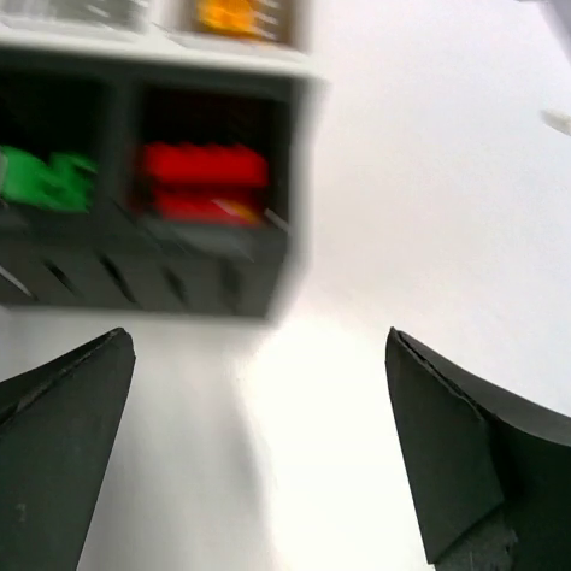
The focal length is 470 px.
How far to the side of the end effector does the black container @ column 41, row 101 lie?
(1) left: 13.0 centimetres (2) right: 13.0 centimetres
=> (1) left: 13.0 centimetres
I need the approach-axis distance from the fingertips to the black container @ column 41, row 101.
(1) 47.4 centimetres (2) 79.4 centimetres (3) 28.3 centimetres (4) 16.9 centimetres
=> (4) 16.9 centimetres
